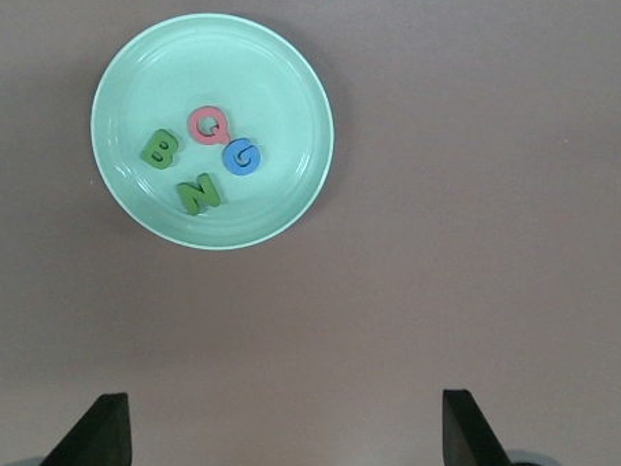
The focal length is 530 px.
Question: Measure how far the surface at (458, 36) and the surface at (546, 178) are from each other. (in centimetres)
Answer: about 16.0 cm

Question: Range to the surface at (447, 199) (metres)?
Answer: about 0.495 m

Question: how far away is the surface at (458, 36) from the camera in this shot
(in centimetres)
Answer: about 44.0 cm

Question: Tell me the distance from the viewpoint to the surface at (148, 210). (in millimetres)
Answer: about 467 mm

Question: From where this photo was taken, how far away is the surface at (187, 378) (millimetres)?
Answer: about 553 mm

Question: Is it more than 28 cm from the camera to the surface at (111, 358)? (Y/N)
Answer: Y

